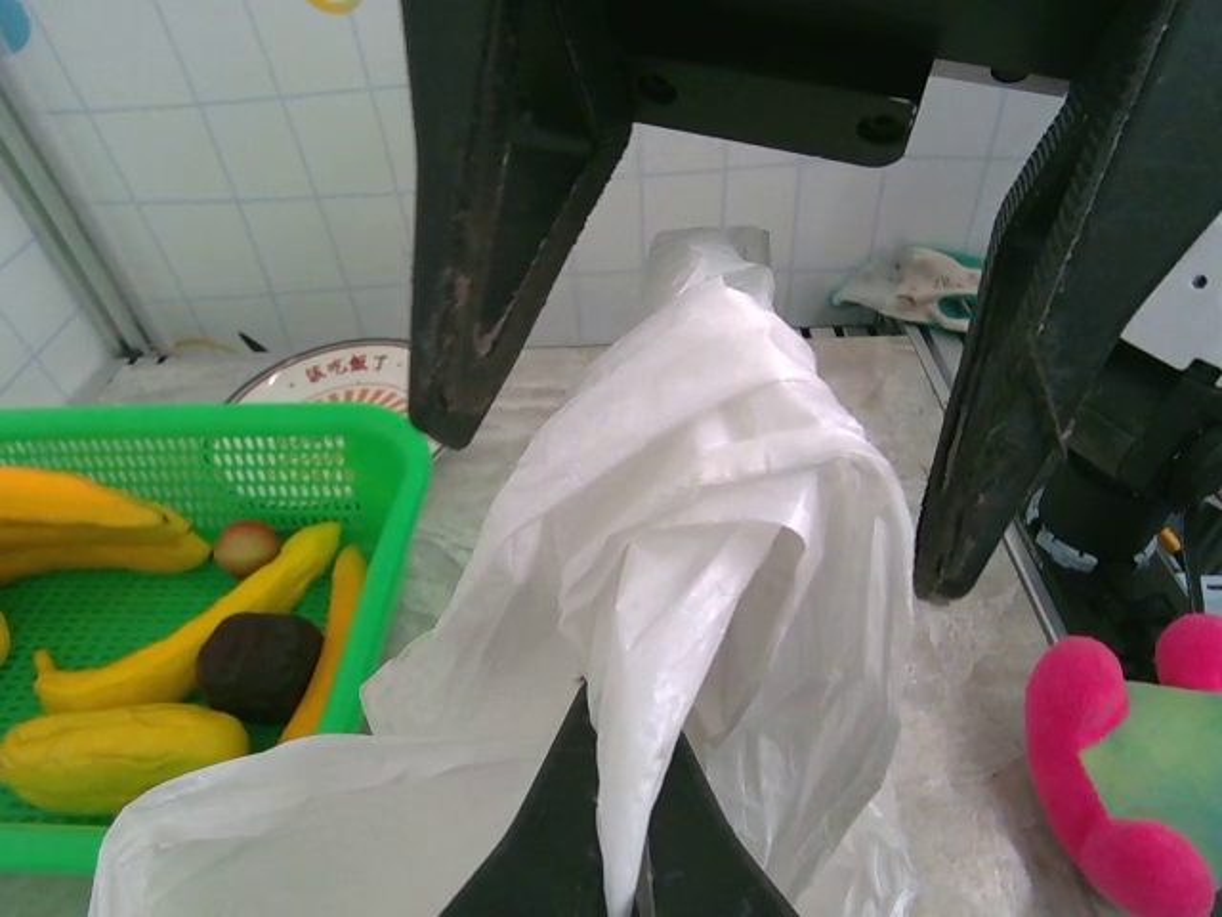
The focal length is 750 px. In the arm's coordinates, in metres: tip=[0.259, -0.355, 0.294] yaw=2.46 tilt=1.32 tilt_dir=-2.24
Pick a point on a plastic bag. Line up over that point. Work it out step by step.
Plastic bag: at (694, 545)
Going straight down, the gripper lands at: (619, 720)
Offset right in the picture ≈ 0.010 m
Offset up in the picture ≈ 0.007 m
Picture right, in the arm's axes = (cos(yaw), sin(yaw)) = (cos(2.46), sin(2.46)) = (-0.777, 0.630)
Picture up, in the arm's axes = (-sin(yaw), cos(yaw)) = (-0.630, -0.777)
Move = offset right × picture right + offset up × picture up = 0.010 × (-0.777, 0.630) + 0.007 × (-0.630, -0.777) = (-0.012, 0.001) m
Goal = tip + move = (0.259, -0.355) + (-0.012, 0.001) = (0.247, -0.354) m
Distance to move = √((-0.012)² + 0.001²) = 0.012 m
Lined up before the move (within 0.02 m)? 0.012 < 0.02, so yes
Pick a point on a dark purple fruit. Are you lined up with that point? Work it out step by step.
Dark purple fruit: at (256, 663)
Going straight down, the gripper lands at: (619, 720)
Offset right in the picture ≈ -0.196 m
Offset up in the picture ≈ 0.163 m
Picture right, in the arm's axes = (cos(yaw), sin(yaw)) = (cos(2.46), sin(2.46)) = (-0.777, 0.630)
Picture up, in the arm's axes = (-sin(yaw), cos(yaw)) = (-0.630, -0.777)
Move = offset right × picture right + offset up × picture up = -0.196 × (-0.777, 0.630) + 0.163 × (-0.630, -0.777) = (0.050, -0.250) m
Goal = tip + move = (0.259, -0.355) + (0.050, -0.250) = (0.309, -0.605) m
Distance to move = √(0.050² + (-0.250)²) = 0.255 m
Lined up (within 0.02 m)? 0.255 ≥ 0.02, so no
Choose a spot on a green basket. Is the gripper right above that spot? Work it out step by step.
Green basket: at (291, 467)
Going straight down, the gripper lands at: (619, 720)
Offset right in the picture ≈ -0.218 m
Offset up in the picture ≈ 0.300 m
Picture right, in the arm's axes = (cos(yaw), sin(yaw)) = (cos(2.46), sin(2.46)) = (-0.777, 0.630)
Picture up, in the arm's axes = (-sin(yaw), cos(yaw)) = (-0.630, -0.777)
Move = offset right × picture right + offset up × picture up = -0.218 × (-0.777, 0.630) + 0.300 × (-0.630, -0.777) = (-0.020, -0.370) m
Goal = tip + move = (0.259, -0.355) + (-0.020, -0.370) = (0.239, -0.725) m
Distance to move = √((-0.020)² + (-0.370)²) = 0.371 m
Lined up (within 0.02 m)? 0.371 ≥ 0.02, so no
